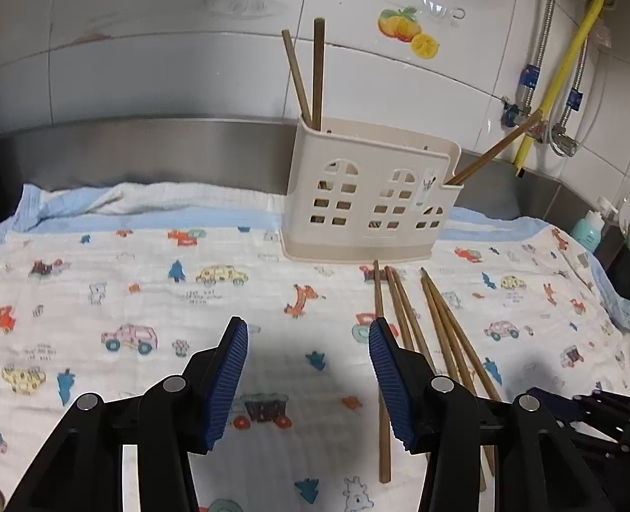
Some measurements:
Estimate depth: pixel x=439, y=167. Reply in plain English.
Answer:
Around 28.4cm.
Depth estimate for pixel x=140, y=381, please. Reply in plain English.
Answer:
It's 18.9cm away.
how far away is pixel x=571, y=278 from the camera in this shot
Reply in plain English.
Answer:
Roughly 42.1cm.
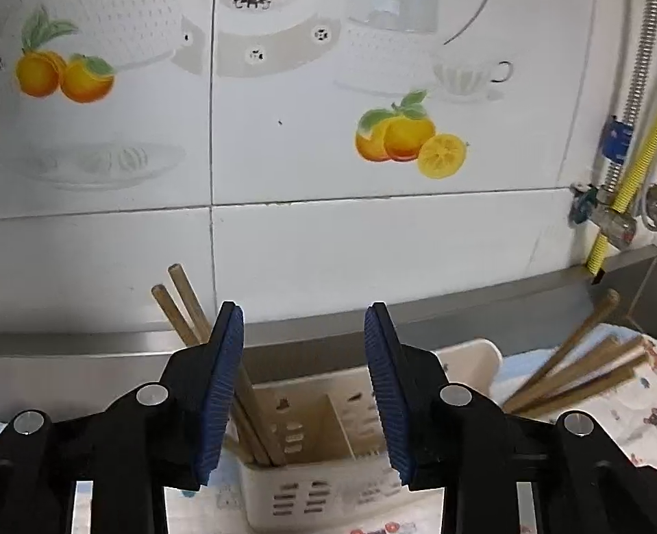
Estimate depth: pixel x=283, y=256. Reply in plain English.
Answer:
Around 32.1cm.
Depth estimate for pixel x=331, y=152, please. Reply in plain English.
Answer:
It's 28.4cm away.
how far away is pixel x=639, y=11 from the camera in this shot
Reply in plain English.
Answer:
Roughly 29.3cm.
